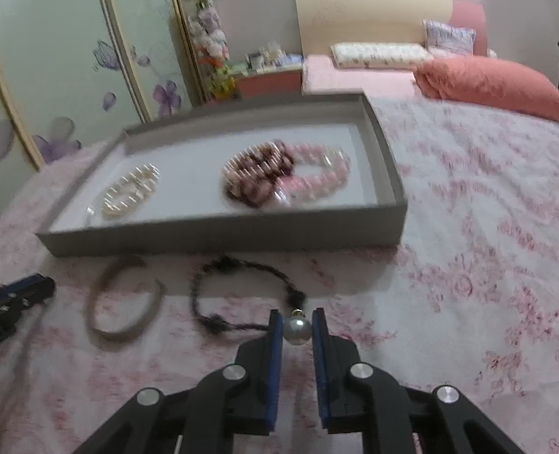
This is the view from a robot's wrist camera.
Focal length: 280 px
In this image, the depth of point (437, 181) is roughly 8.1 inches.
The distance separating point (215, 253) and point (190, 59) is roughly 90.9 inches.
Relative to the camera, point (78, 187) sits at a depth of 10.8 inches.
